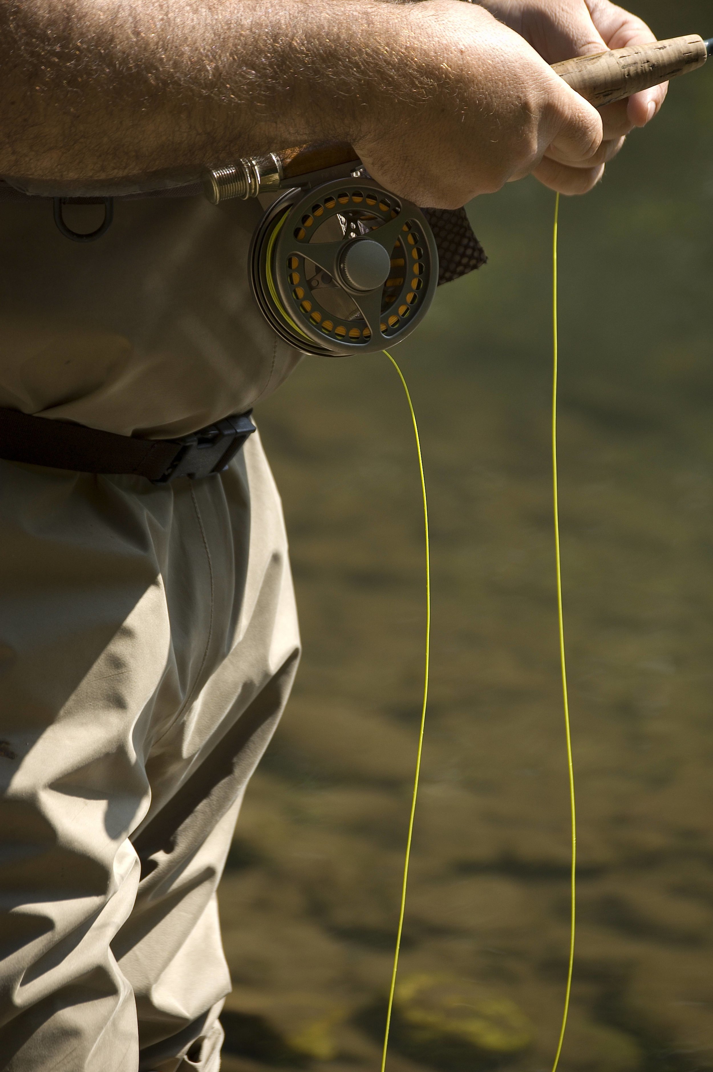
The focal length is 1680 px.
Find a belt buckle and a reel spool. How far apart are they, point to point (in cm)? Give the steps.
Belt buckle: pixel (209, 448), depth ≈ 84.6 cm
Reel spool: pixel (344, 268), depth ≈ 78.0 cm
Offset across the image ≈ 10.5 cm
Depth offset = 84.6 − 78.0 = 6.6 cm
Distance = √(offset across the image² + depth offset²) = √(10.5² + 6.6²) = 12.4 cm
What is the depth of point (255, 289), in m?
0.781
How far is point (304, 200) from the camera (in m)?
0.767
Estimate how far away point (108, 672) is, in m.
0.792
